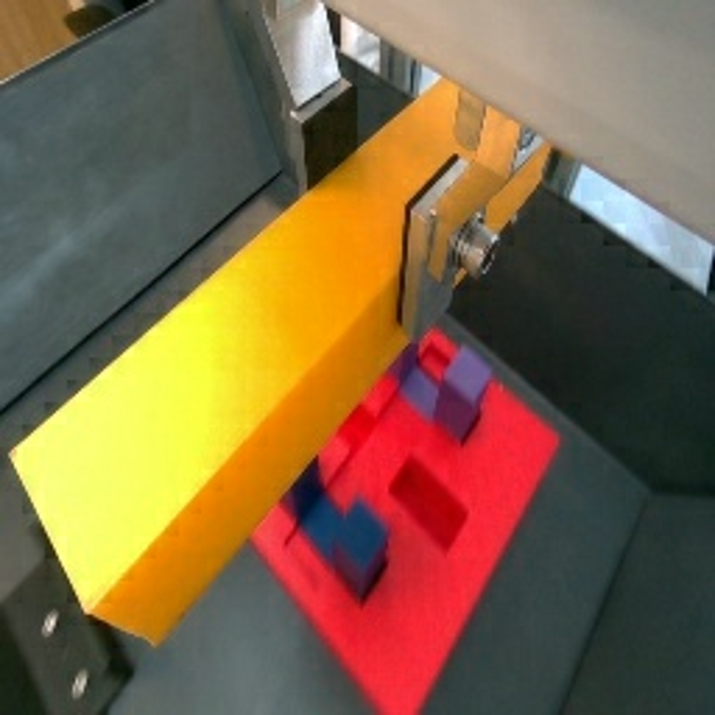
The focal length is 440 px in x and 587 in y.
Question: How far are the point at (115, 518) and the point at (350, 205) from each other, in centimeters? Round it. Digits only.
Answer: 10

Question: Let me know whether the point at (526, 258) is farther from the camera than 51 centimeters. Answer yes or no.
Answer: No.

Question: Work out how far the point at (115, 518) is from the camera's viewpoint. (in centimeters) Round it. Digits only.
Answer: 10

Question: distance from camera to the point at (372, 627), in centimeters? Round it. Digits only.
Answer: 32

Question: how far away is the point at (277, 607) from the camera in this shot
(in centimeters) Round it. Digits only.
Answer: 38

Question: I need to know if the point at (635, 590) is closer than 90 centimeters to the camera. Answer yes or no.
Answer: Yes.

